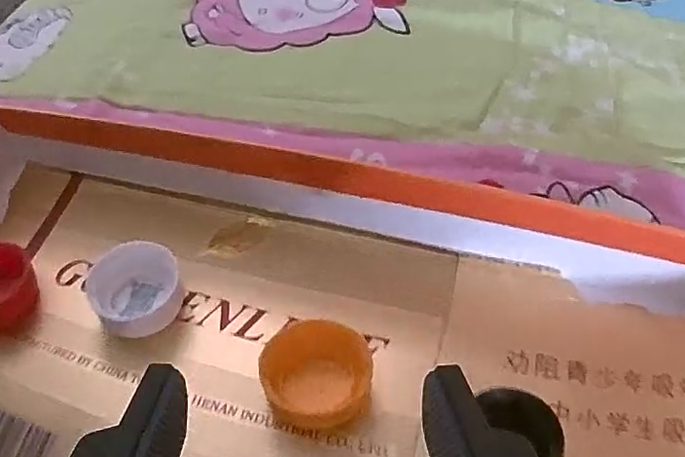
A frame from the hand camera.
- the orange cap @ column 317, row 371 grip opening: 3 cm
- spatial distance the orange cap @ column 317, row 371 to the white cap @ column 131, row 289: 7 cm
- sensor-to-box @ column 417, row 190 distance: 18 cm
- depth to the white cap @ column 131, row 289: 18 cm
